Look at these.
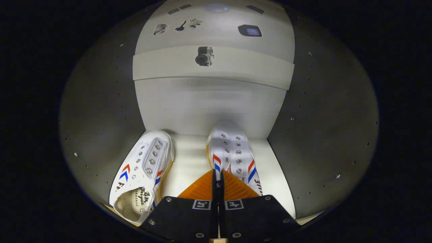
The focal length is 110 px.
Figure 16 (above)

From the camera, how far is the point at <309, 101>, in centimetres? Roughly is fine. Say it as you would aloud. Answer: thirteen centimetres
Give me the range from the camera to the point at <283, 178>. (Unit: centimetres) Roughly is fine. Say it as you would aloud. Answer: seventeen centimetres
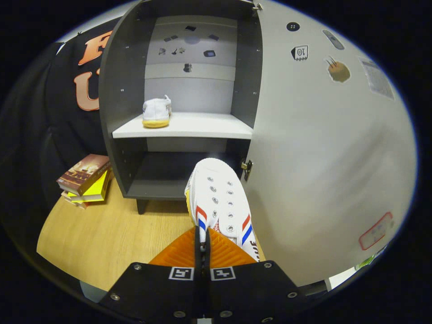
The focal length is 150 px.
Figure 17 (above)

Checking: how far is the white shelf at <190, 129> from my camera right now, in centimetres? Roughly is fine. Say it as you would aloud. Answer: thirty-one centimetres
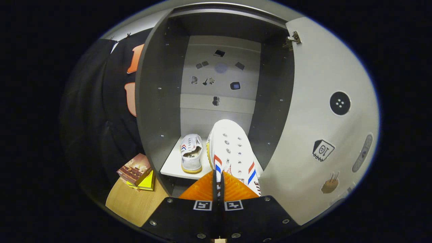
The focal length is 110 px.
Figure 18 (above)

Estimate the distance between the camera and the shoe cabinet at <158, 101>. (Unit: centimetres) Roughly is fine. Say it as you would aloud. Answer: twenty-seven centimetres
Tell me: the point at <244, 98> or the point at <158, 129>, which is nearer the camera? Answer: the point at <158, 129>
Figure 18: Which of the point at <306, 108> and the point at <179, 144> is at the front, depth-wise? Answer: the point at <306, 108>
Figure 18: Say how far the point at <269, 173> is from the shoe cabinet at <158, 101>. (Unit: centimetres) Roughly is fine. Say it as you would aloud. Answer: thirty-nine centimetres
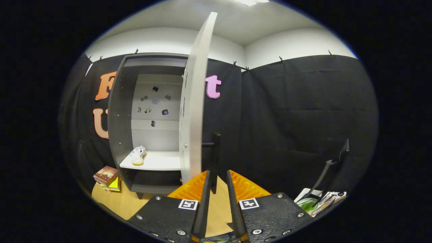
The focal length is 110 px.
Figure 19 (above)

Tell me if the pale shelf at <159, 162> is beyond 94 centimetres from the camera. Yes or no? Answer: no
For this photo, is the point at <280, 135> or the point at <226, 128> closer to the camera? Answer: the point at <280, 135>
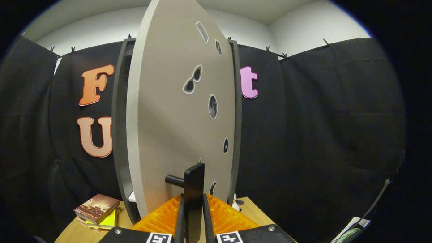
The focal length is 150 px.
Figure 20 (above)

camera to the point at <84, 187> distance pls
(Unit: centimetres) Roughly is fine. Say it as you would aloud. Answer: fifty-five centimetres
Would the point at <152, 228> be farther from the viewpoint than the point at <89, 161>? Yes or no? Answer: no
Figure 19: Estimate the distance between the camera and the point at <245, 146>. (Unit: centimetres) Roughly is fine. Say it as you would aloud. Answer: one hundred thirteen centimetres
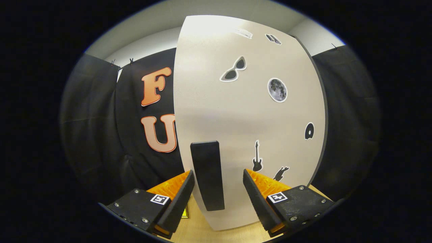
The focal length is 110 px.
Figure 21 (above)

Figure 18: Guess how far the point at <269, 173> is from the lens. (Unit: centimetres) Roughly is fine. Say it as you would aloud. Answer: twenty-seven centimetres
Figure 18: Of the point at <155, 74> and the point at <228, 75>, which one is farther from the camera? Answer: the point at <228, 75>
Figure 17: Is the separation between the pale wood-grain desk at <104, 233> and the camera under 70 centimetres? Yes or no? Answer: yes
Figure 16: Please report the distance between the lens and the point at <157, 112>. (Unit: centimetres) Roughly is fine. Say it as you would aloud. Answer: twenty-three centimetres
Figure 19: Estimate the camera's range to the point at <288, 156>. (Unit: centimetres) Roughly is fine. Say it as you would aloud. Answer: seventy-one centimetres
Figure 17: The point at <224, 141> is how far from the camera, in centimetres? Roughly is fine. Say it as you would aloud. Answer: sixty-two centimetres
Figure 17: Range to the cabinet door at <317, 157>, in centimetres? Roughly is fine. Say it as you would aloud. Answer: seventeen centimetres
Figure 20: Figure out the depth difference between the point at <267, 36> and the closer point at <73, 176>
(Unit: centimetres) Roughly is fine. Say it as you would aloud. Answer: eighty-five centimetres
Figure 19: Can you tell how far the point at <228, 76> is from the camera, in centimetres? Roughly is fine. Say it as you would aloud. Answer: one hundred thirteen centimetres
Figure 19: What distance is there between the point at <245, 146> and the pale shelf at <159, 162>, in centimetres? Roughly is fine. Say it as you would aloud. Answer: eighty-eight centimetres
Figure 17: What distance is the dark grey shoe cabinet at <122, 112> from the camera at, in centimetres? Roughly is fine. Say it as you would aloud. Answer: thirty centimetres
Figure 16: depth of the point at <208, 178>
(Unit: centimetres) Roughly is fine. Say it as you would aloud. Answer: twelve centimetres
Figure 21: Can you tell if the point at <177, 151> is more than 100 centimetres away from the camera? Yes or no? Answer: no
